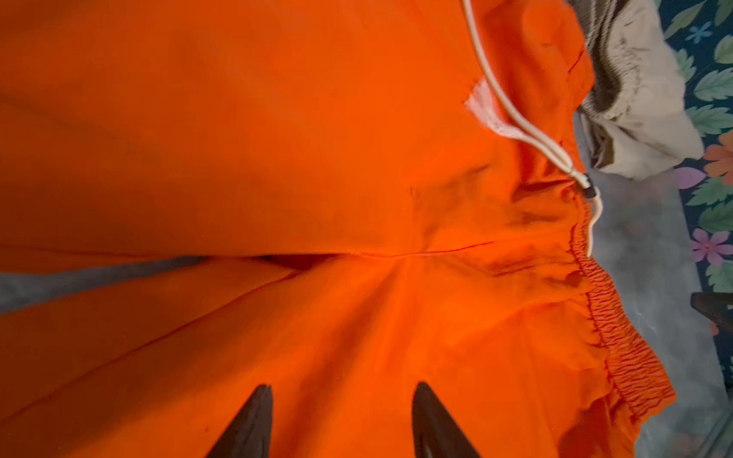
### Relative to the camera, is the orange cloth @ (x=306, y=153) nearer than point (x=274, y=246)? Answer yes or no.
No.

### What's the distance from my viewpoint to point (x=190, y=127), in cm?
13.8 centimeters from the camera.

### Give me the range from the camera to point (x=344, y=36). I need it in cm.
Looks like 19.7 centimeters.

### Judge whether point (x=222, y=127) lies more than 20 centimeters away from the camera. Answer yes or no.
No.

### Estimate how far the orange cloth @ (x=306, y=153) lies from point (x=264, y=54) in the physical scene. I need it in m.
Looks like 0.059 meters.

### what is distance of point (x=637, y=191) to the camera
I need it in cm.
It's roughly 44.0 centimeters from the lens.

